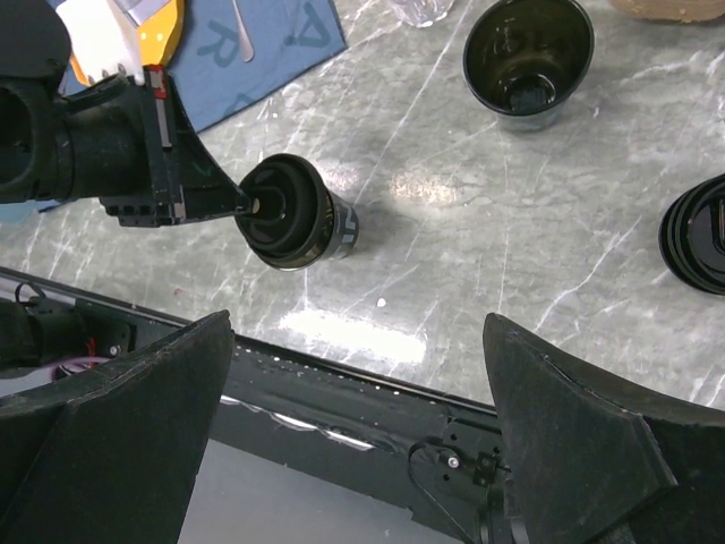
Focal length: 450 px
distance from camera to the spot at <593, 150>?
0.39 m
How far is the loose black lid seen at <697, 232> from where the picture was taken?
0.32 m
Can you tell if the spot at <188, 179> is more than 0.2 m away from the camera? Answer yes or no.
yes
